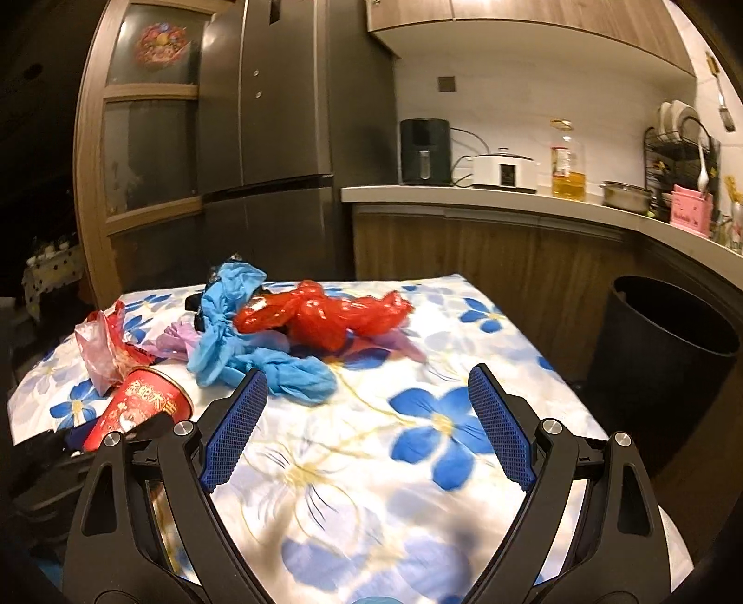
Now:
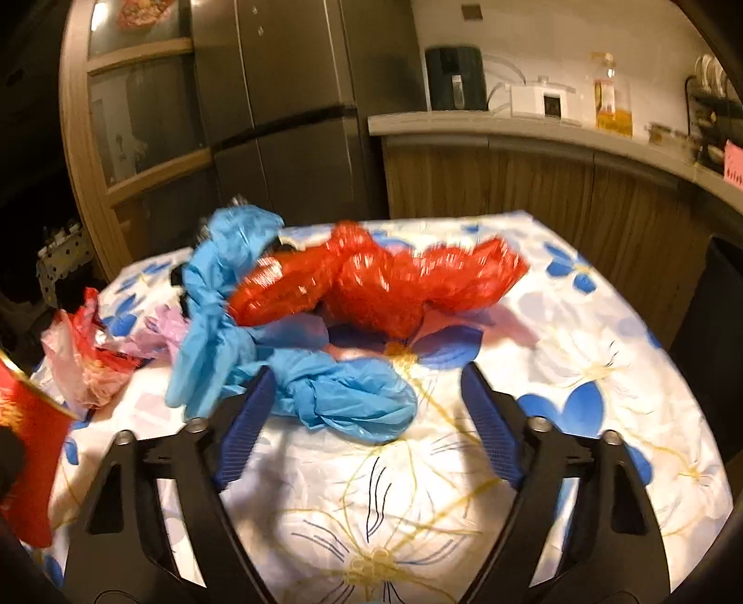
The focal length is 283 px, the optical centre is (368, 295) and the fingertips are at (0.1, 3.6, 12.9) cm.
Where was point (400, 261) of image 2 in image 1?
[334, 303]
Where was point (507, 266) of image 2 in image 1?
[399, 309]
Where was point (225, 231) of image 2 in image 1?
[230, 277]
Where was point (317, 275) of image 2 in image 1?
[286, 307]
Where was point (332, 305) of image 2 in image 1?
[292, 326]
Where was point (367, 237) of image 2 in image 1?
[318, 290]
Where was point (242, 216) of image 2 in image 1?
[240, 269]
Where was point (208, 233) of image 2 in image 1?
[218, 277]
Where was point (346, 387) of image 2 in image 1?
[295, 368]
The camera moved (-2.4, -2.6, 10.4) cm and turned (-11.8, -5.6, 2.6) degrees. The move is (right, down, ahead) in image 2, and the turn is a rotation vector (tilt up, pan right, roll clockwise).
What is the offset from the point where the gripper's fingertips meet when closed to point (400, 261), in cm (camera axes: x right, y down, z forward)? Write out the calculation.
Match in image 1: (334, 303)
Lens distortion: small
With the camera's turn undone = (334, 303) rotated by (11.8, 5.6, -2.6) degrees = (361, 245)
Disparity in x = 361 - 400 = -39 px
Pixels from centre = 361 - 368 = -7 px
Depth = (focal length * move right - pixels from centre * move ahead) / disparity = (283 * (-2.4) - (-7) * 10.4) / (-39) = (-679.2 - (-72.8)) / (-39) = -606.4 / (-39) = 15.5 cm
Right of the camera = (x - centre x) * depth / focal length = (400 - 368) * 15.5 / 283 = 1.8 cm
Down from the camera = (y - centre y) * depth / focal length = (261 - 295) * 15.5 / 283 = -1.9 cm
Offset = (right, down, depth) - fingertips = (1.8, -1.9, 15.5) - (0.1, 3.6, 12.9) = (1.7, -5.5, 2.6) cm
Between the fingers? no
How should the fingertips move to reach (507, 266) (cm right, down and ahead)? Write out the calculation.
Match in image 1: (399, 309)
Lens distortion: too large to triangulate
Estimated depth ≈ 13.5 cm
Right of the camera ≈ 7.3 cm
Down from the camera ≈ -1.5 cm
Offset = (right, down, depth) - fingertips = (7.3, -1.5, 13.5) - (0.1, 3.6, 12.9) = (7.2, -5.1, 0.6) cm
Between the fingers? no
